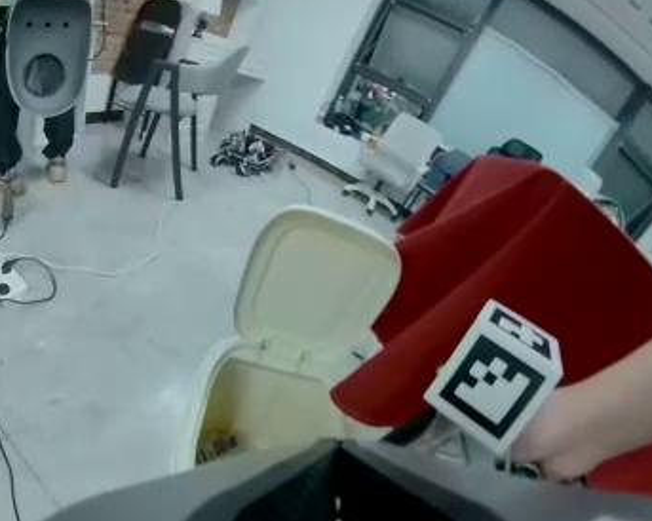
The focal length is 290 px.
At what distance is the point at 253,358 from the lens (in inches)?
16.13

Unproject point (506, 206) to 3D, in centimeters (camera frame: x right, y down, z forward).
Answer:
(17.4, -5.7, 25.3)

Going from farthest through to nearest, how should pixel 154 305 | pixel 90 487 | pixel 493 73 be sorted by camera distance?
1. pixel 493 73
2. pixel 154 305
3. pixel 90 487

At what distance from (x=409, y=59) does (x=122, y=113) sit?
2.700 m

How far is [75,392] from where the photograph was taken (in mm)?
530

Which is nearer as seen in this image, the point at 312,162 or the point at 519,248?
the point at 519,248

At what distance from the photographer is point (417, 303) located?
35.0 cm

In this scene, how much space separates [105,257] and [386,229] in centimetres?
192.0

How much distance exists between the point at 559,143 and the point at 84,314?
147.00 inches

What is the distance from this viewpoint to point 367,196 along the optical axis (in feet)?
8.945

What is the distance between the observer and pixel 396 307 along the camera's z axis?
375mm

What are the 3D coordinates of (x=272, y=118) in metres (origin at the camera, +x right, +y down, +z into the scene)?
(-0.552, -1.490, 2.895)

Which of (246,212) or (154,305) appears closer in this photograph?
(154,305)

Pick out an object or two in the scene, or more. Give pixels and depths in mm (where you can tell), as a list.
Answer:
- dark chair (158, 73)
- bin (274, 339): 420 mm

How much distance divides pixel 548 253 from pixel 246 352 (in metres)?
0.400

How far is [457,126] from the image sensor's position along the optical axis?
2.680m

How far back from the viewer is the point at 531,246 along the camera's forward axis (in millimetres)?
232

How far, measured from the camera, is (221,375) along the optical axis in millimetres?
404
